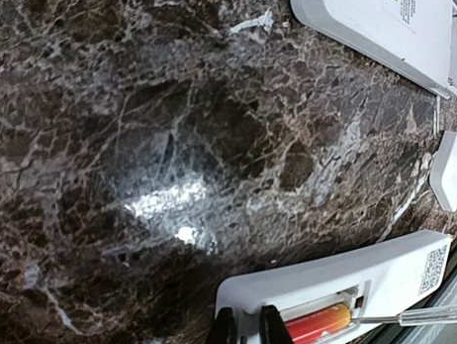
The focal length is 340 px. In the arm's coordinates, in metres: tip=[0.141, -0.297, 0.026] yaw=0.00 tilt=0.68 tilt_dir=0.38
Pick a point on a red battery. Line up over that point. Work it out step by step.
Red battery: at (305, 329)
Where the gripper would land: (223, 298)
Error right in the picture ≈ 0.022 m
Error up in the picture ≈ -0.015 m
Picture right, in the arm's axes = (cos(yaw), sin(yaw)) = (cos(0.00), sin(0.00)) = (1.000, 0.000)
Picture up, in the arm's axes = (-sin(yaw), cos(yaw)) = (0.000, 1.000)
Move = error right × picture right + error up × picture up = 0.022 × (1.000, 0.000) + (-0.015) × (0.000, 1.000) = (0.022, -0.015) m
New position = tip + move = (0.141, -0.297) + (0.022, -0.015) = (0.163, -0.312) m
Distance to move = √(0.022² + (-0.015)²) = 0.027 m
Lined up to begin with (within 0.02 m)? 0.027 ≥ 0.02, so no
